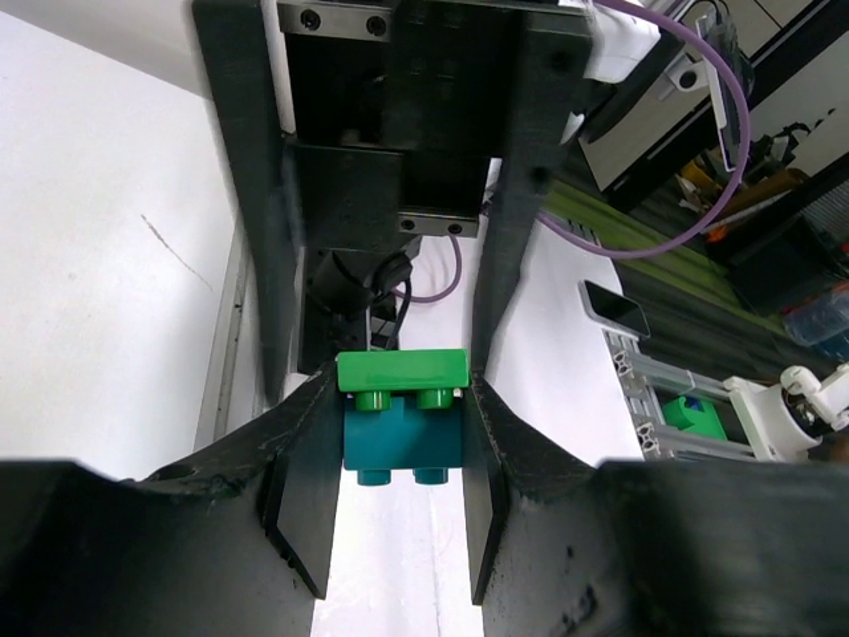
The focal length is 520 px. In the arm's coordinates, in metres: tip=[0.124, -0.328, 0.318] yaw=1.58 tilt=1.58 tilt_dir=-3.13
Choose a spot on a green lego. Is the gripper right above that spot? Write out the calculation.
Green lego: pixel (401, 372)
Going straight down, the gripper lands at: (188, 595)
Offset right in the picture ~ -0.010 m (measured parallel to the ground, though from here the point appears right of the landing spot)
Offset up in the picture ~ -0.012 m (measured parallel to the ground, though from here the point appears above the landing spot)
Picture right, in the arm's axes = (cos(yaw), sin(yaw)) = (cos(1.58), sin(1.58)) = (-0.009, 1.000)
Picture up, in the arm's axes = (-sin(yaw), cos(yaw)) = (-1.000, -0.009)
Move = offset right * picture right + offset up * picture up = -0.010 * (-0.009, 1.000) + (-0.012) * (-1.000, -0.009) = (0.012, -0.010) m
Goal = tip + move = (0.124, -0.328) + (0.012, -0.010) = (0.136, -0.338) m
Length of the move = sqrt(0.012**2 + (-0.010)**2) = 0.016 m
Lined up (within 0.02 m)? 0.016 < 0.02, so yes
